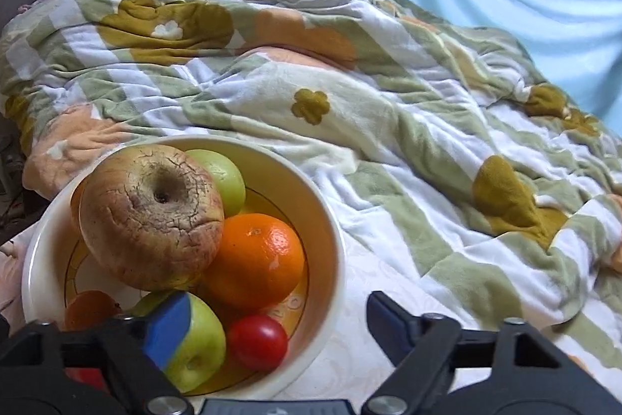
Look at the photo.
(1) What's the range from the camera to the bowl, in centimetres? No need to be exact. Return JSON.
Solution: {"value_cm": 21}
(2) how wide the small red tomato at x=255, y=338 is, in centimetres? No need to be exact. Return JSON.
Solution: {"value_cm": 3}
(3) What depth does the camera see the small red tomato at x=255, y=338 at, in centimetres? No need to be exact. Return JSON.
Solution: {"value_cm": 17}
